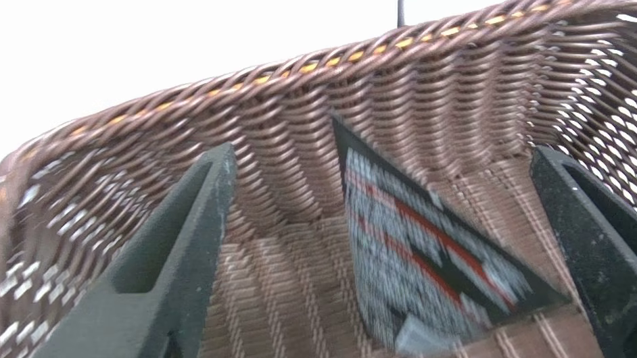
Comparing the point at (156, 175) with the point at (368, 267), the object at greater depth is the point at (156, 175).
The camera is separated from the point at (80, 157) by 0.185 m.
Going straight from the point at (156, 175) to the point at (494, 42) covers 0.162 m.
